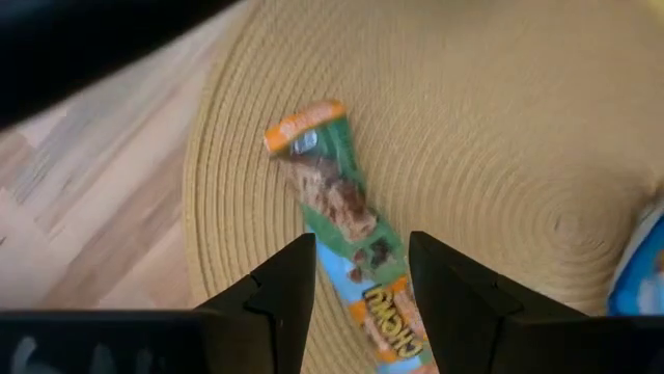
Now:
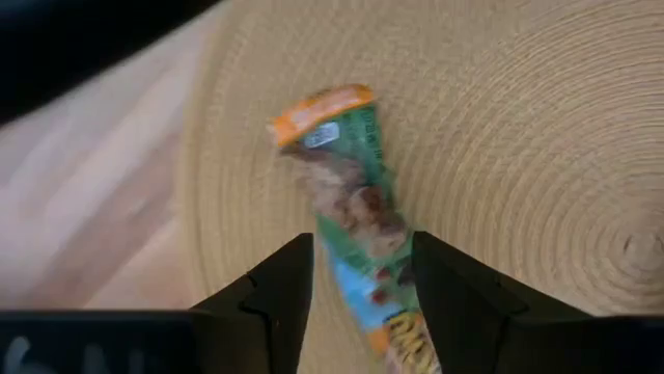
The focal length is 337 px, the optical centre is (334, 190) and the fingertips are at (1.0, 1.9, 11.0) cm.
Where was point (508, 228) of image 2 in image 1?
[462, 214]
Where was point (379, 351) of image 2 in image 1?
[358, 322]
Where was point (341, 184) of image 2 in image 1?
[321, 179]
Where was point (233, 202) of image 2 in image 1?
[230, 203]
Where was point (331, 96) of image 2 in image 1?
[312, 110]
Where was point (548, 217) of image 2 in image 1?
[493, 204]
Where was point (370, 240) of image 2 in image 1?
[347, 226]
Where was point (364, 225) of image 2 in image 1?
[341, 213]
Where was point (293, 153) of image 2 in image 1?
[282, 157]
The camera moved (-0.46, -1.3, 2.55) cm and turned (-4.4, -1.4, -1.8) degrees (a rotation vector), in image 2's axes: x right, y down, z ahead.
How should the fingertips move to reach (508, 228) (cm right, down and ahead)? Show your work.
Same point in image 1: (462, 214)
Lens distortion: small
Without the rotation = (462, 214) rotated by (4.4, 1.4, 1.8) degrees = (471, 192)
Parallax in x = 471 - 508 = -37 px
Pixels from centre = 471 - 334 = 137 px
Depth = (focal length * move right - pixels from centre * move ahead) / parallax = (337 * (-0.46) - 137 * 2.55) / (-37) = (-155.02 - 349.35) / (-37) = -504.37 / (-37) = 13.6 cm
Right of the camera = (x - centre x) * depth / focal length = (508 - 334) * 13.6 / 337 = 7.0 cm
Down from the camera = (y - centre y) * depth / focal length = (228 - 190) * 13.6 / 337 = 1.5 cm
Offset = (right, down, depth) - fingertips = (7.0, 1.5, 13.6) - (1.0, 1.9, 11.0) = (6.0, -0.4, 2.6) cm
Between the fingers? no
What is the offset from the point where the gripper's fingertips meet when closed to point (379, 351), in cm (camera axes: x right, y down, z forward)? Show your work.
Same point in image 1: (358, 322)
Lens distortion: small
Without the rotation = (358, 322) rotated by (4.4, 1.4, 1.8) degrees = (362, 294)
Parallax in y = 294 - 351 = -57 px
Pixels from centre = 294 - 190 = 104 px
Depth = (focal length * move down - pixels from centre * move ahead) / parallax = (337 * (-1.3) - 104 * 2.55) / (-57) = (-438.1 - 265.2) / (-57) = -703.3 / (-57) = 12.3 cm
Right of the camera = (x - centre x) * depth / focal length = (379 - 334) * 12.3 / 337 = 1.6 cm
Down from the camera = (y - centre y) * depth / focal length = (351 - 190) * 12.3 / 337 = 5.9 cm
Offset = (right, down, depth) - fingertips = (1.6, 5.9, 12.3) - (1.0, 1.9, 11.0) = (0.6, 4.0, 1.3) cm
Between the fingers? no
